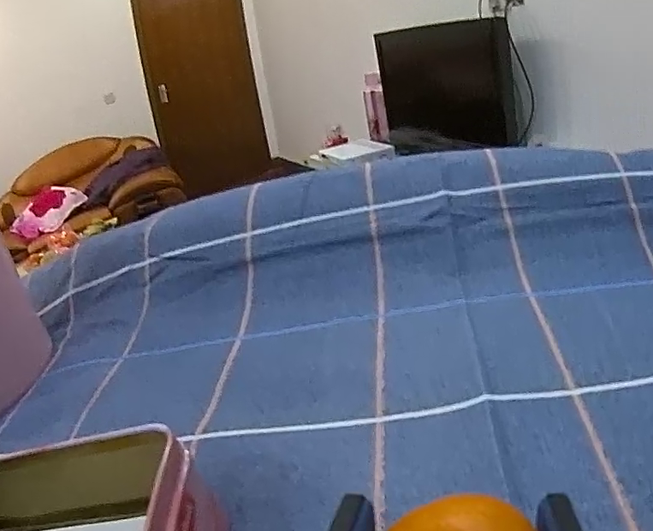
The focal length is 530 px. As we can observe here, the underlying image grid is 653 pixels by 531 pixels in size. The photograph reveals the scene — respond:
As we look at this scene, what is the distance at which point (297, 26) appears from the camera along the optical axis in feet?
10.71

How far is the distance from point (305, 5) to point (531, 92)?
2.03 metres

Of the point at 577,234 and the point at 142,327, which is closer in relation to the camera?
the point at 577,234

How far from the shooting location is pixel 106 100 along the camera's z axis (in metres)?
3.78

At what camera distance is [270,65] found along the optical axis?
402.5 cm

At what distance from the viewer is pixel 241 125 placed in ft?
14.16

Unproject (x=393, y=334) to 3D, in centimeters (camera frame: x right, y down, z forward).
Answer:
(3.6, 3.8, 28.4)

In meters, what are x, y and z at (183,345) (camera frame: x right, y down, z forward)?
(-0.094, 0.048, 0.330)

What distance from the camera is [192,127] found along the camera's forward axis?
4143mm

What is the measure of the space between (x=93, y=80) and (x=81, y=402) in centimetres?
412.2

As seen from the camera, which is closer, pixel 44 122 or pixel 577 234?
pixel 577 234

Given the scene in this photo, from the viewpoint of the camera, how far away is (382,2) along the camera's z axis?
7.257 ft

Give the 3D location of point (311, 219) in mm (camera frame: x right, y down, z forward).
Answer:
(-11, -32, 366)

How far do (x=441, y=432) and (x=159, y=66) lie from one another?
14.122 ft

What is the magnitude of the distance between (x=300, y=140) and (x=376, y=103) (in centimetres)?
163.2

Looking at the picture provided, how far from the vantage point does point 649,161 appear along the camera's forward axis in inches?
12.72

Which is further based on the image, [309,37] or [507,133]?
[309,37]

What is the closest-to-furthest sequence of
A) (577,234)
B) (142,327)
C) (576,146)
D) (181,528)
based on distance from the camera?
(181,528) < (577,234) < (142,327) < (576,146)

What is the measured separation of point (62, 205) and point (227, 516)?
3.37 meters

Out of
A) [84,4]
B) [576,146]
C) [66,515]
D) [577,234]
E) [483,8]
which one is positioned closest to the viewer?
[66,515]

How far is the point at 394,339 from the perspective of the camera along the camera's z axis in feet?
0.91

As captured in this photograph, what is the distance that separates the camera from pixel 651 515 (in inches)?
5.43

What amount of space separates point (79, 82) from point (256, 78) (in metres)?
1.48
